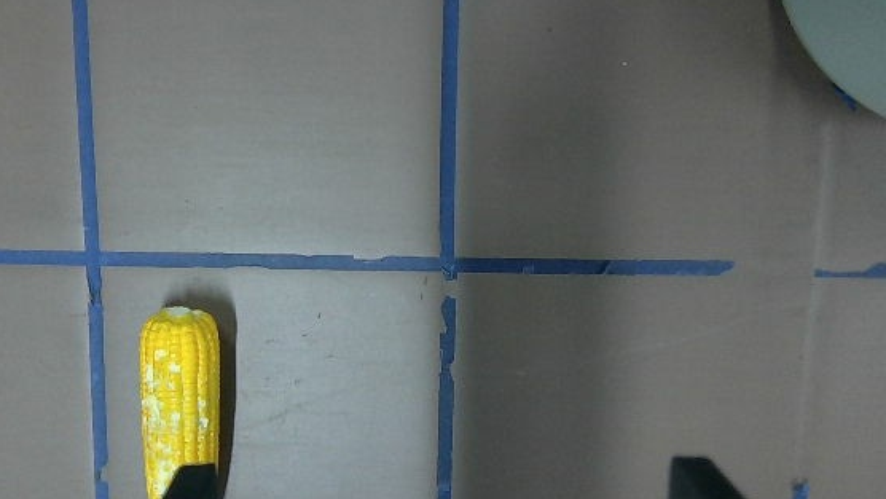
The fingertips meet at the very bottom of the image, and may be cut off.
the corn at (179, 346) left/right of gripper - left
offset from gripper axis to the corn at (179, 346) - left 5.5 inches / down 2.3 inches
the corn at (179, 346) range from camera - 18.0 inches
